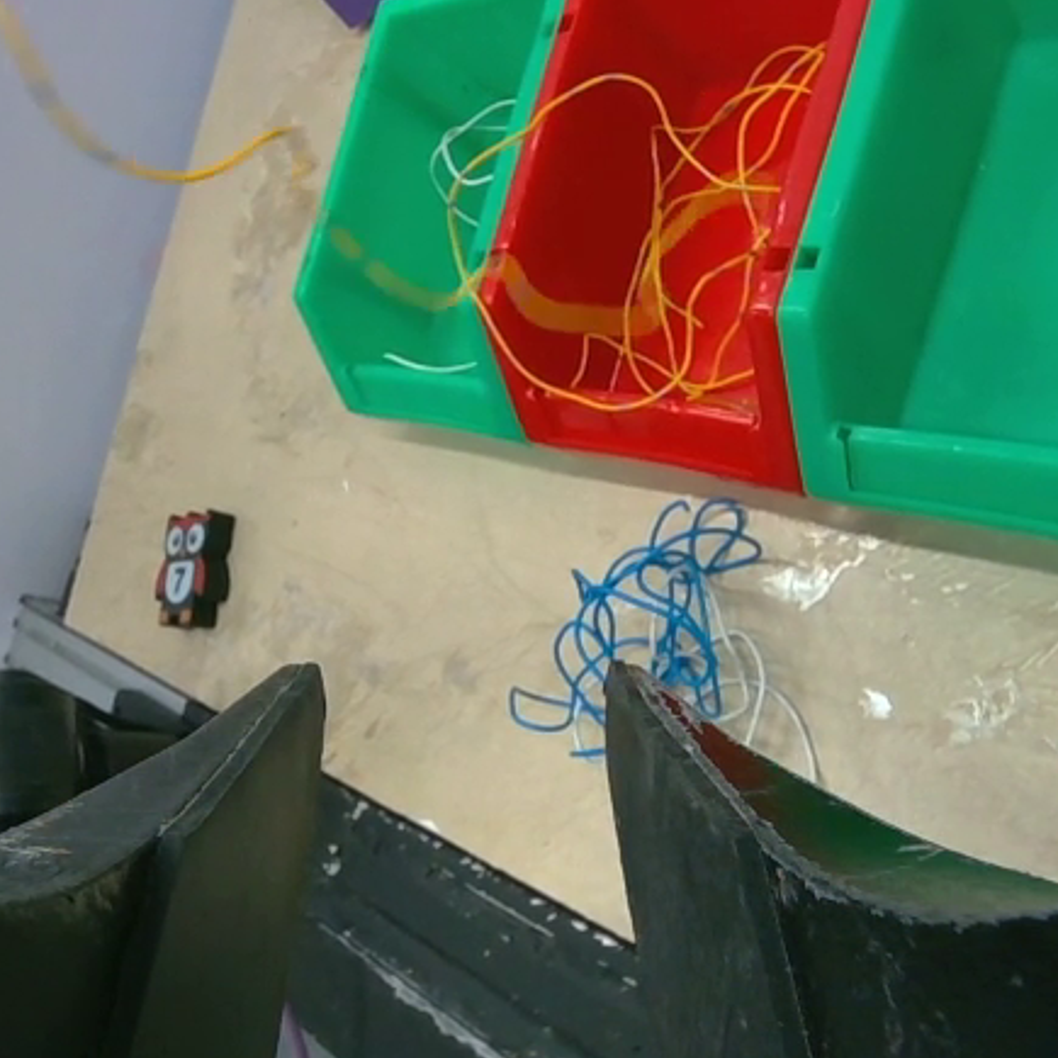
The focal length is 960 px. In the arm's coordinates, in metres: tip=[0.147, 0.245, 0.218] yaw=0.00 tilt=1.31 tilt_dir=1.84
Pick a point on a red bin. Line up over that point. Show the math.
Red bin: at (687, 35)
Spot straight below the gripper: (930, 785)
Gap right in the image: about -0.031 m
Gap up in the image: about 0.279 m
Image right, in the arm's axes = (cos(yaw), sin(yaw)) = (cos(0.00), sin(0.00)) = (1.000, 0.000)
Image up, in the arm's axes = (-sin(yaw), cos(yaw)) = (0.000, 1.000)
Move = gap right * image right + gap up * image up = -0.031 * (1.000, 0.000) + 0.279 * (0.000, 1.000) = (-0.031, 0.279) m
New position = tip + move = (0.147, 0.245) + (-0.031, 0.279) = (0.116, 0.524) m
Distance to move = sqrt((-0.031)^2 + 0.279^2) = 0.281 m
Lined up already (within 0.02 m)? 0.281 >= 0.02, so no
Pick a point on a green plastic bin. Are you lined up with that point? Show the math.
Green plastic bin: at (1000, 317)
Spot straight below the gripper: (930, 785)
Gap right in the image: about 0.044 m
Gap up in the image: about 0.139 m
Image right, in the arm's axes = (cos(yaw), sin(yaw)) = (cos(0.00), sin(0.00)) = (1.000, 0.000)
Image up, in the arm's axes = (-sin(yaw), cos(yaw)) = (0.000, 1.000)
Move = gap right * image right + gap up * image up = 0.044 * (1.000, 0.000) + 0.139 * (0.000, 1.000) = (0.044, 0.139) m
New position = tip + move = (0.147, 0.245) + (0.044, 0.139) = (0.191, 0.384) m
Distance to move = sqrt(0.044^2 + 0.139^2) = 0.146 m
Lined up (within 0.02 m)? 0.146 >= 0.02, so no
